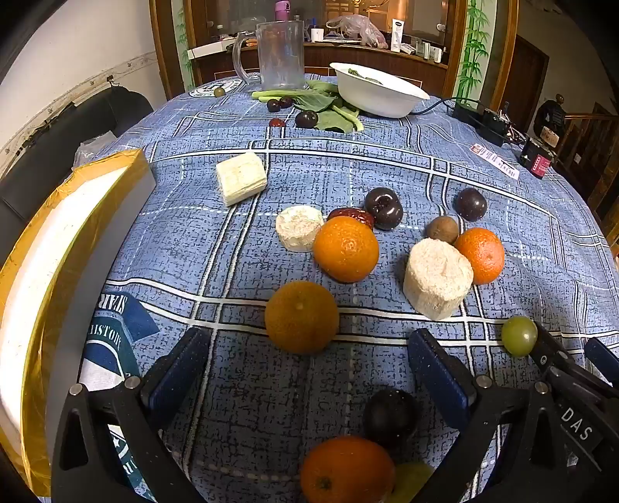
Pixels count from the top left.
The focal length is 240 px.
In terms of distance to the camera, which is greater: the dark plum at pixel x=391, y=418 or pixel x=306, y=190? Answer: pixel x=306, y=190
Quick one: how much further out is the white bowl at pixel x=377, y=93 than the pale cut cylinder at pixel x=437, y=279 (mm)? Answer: 132
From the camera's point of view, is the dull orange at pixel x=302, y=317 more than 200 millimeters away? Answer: no
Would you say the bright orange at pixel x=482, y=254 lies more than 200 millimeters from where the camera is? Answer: no
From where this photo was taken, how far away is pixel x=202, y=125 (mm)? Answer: 268
